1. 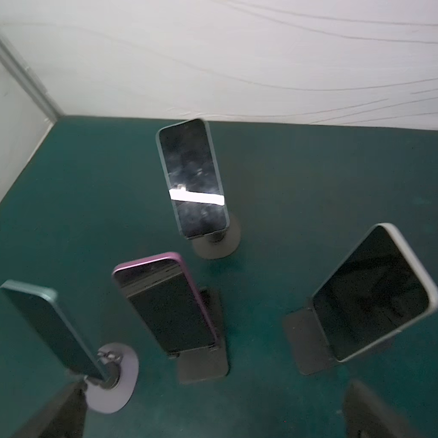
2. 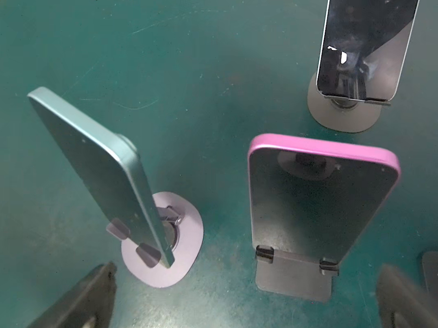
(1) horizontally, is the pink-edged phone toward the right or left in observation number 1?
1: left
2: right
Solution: 1
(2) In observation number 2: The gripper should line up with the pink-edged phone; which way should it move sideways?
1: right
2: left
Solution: 1
